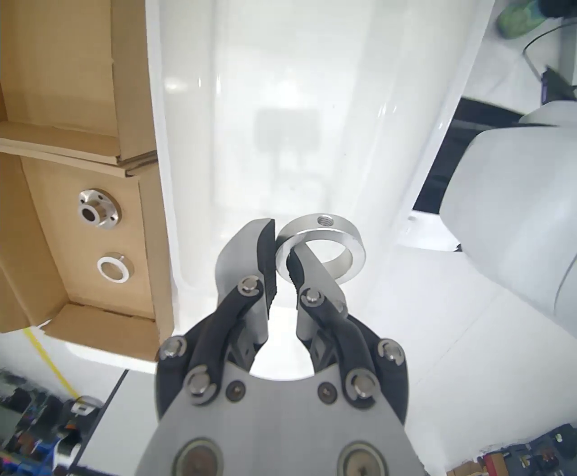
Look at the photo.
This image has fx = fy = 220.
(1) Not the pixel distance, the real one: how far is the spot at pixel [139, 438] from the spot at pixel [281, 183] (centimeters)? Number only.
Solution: 80.8
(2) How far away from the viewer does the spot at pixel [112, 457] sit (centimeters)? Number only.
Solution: 50.8
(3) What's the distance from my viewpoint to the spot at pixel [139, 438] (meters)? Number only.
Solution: 0.561
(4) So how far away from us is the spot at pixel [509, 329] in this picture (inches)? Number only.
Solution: 56.2
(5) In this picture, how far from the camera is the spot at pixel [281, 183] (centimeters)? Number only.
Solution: 25.6
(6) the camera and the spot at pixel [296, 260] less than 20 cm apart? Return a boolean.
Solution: true
